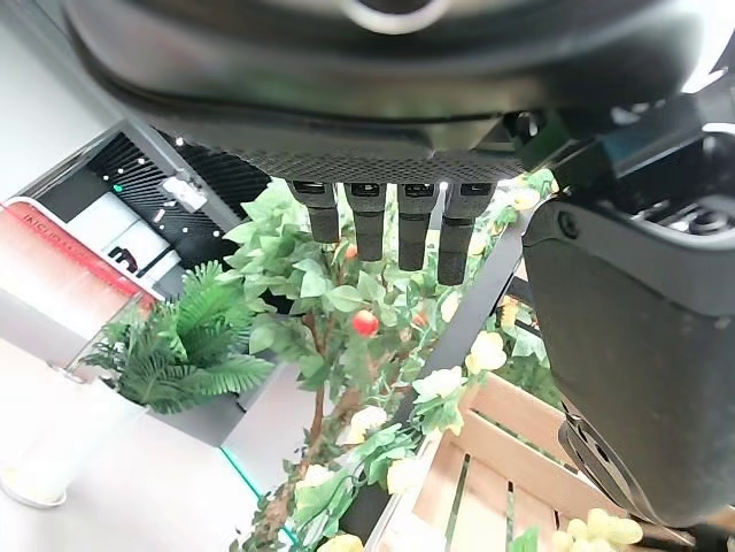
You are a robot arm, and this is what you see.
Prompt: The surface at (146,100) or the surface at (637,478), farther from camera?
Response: The surface at (637,478).

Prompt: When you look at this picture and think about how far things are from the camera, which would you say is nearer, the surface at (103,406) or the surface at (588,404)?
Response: The surface at (588,404).

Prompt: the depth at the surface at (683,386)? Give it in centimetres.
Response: ~6.8 cm.

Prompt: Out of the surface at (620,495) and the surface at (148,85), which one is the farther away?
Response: The surface at (620,495).

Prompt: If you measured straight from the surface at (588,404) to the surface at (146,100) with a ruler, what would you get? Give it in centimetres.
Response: ~11.5 cm.

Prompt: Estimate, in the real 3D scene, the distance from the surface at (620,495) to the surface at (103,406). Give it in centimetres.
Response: ~164.3 cm.

